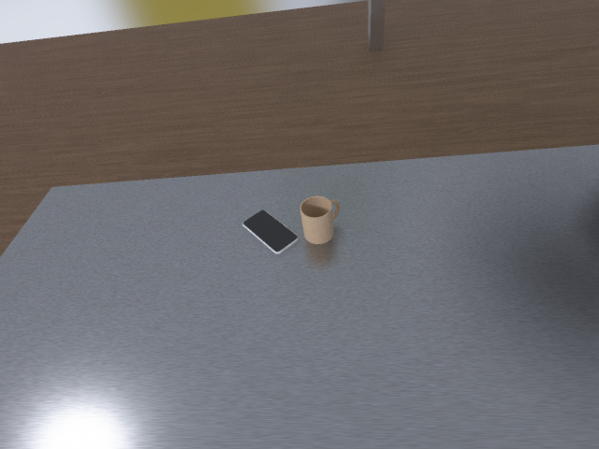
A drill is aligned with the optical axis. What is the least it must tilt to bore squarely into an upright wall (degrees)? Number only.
45

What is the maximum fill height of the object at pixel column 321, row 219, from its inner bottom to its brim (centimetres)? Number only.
9.0

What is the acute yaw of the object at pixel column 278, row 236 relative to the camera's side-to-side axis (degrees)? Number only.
49

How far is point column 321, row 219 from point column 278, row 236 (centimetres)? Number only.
14.3

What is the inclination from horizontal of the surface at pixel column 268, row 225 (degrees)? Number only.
0

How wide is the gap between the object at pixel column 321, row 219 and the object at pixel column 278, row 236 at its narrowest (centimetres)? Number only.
1.6

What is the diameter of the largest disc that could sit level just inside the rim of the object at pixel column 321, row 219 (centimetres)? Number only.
7.3

